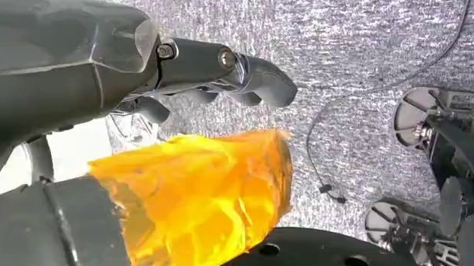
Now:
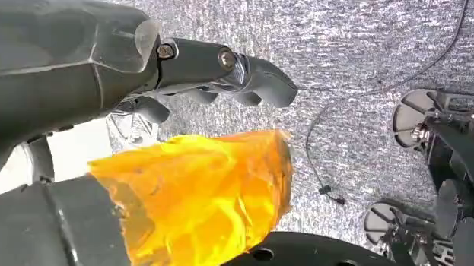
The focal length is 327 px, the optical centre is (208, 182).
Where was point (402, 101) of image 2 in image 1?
[403, 99]
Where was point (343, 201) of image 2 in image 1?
[344, 199]
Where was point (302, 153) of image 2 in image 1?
[303, 152]
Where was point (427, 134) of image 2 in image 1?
[429, 132]
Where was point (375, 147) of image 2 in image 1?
[376, 145]
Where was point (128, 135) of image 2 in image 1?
[128, 134]
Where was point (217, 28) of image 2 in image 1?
[217, 26]
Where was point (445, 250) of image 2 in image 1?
[446, 249]
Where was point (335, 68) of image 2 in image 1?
[336, 66]
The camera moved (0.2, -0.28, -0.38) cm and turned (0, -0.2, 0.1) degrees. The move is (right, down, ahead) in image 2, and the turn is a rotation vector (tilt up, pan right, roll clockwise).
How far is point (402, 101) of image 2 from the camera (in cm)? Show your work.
Match in image 1: (403, 99)
Lens distortion: small
With the camera's turn undone = (403, 99) rotated by (0, 0.2, -0.1) degrees = (404, 98)
Disparity in y = 98 - 101 = -3 px, too small to triangulate
Depth ~ 48.5 cm
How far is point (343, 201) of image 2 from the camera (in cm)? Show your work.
Match in image 1: (344, 199)
Lens distortion: small
With the camera's turn undone = (344, 199) rotated by (0, 0.2, -0.1) degrees = (345, 199)
Disparity in x = 345 - 343 = 2 px, too small to triangulate
Depth ~ 62.0 cm
